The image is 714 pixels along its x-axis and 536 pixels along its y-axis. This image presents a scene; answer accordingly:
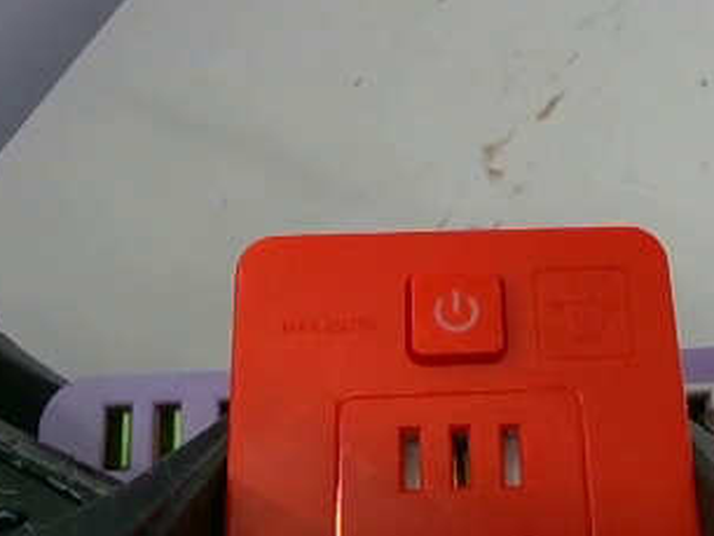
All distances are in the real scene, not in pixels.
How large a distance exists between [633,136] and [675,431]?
30.3 cm

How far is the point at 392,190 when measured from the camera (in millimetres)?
435

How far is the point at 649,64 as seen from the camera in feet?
1.334

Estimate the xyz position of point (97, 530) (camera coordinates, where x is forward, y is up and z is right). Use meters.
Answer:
(0.097, -0.027, -0.027)

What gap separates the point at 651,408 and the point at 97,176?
46.2cm

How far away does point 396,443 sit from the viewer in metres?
0.112

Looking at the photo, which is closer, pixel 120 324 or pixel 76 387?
pixel 76 387

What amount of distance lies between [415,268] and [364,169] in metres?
0.332

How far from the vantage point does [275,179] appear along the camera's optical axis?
47.1cm

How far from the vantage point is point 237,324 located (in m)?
0.121

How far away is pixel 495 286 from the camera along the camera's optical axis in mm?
116

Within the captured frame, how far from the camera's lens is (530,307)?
11.7 cm

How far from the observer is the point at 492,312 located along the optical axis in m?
0.115

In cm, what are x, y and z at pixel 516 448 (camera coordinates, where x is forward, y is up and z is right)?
(11.2, -2.2, 2.0)

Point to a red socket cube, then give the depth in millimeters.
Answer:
(464, 455), 113 millimeters

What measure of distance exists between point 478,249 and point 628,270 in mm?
20

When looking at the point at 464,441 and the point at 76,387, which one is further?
the point at 76,387
